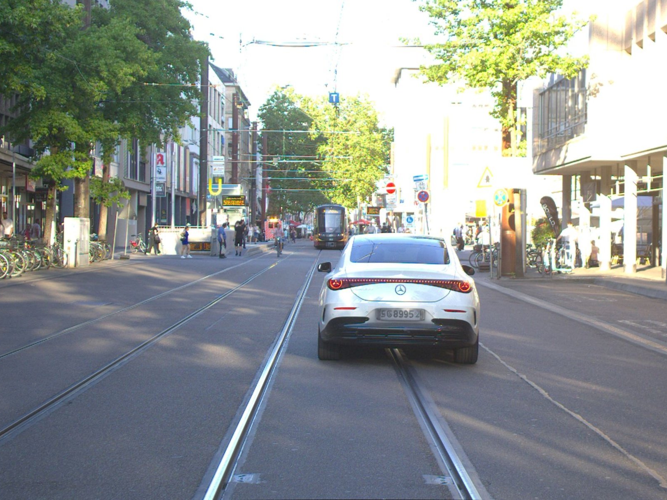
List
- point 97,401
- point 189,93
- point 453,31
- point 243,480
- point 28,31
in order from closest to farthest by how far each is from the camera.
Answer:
point 243,480, point 97,401, point 28,31, point 453,31, point 189,93

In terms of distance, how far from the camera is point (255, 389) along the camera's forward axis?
44.1ft

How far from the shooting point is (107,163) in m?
46.3

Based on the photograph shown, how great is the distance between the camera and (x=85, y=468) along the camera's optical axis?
8958 mm

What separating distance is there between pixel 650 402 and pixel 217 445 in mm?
4810

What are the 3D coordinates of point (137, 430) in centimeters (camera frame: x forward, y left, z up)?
(1066, 146, -134)

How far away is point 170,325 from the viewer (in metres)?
22.1

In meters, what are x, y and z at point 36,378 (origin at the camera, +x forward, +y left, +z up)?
(14.17, 2.93, -1.26)

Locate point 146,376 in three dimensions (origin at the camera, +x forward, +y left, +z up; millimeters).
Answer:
(14615, 1914, -1281)

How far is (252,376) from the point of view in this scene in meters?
14.7

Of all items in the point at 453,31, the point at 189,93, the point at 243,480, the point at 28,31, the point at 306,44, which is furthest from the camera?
the point at 189,93

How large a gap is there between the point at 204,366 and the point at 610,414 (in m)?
5.07

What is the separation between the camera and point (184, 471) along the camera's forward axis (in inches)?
353

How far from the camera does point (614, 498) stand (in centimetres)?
831

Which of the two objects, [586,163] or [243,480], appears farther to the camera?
[586,163]

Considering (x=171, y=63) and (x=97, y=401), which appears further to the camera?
(x=171, y=63)

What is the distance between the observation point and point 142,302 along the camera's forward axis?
2830 centimetres

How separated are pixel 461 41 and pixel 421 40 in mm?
2374

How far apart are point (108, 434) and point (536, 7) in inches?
1400

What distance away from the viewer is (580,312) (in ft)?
92.6

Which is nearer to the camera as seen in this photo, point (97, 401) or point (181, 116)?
point (97, 401)

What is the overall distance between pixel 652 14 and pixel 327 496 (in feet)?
130

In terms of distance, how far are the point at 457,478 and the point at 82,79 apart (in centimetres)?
3749
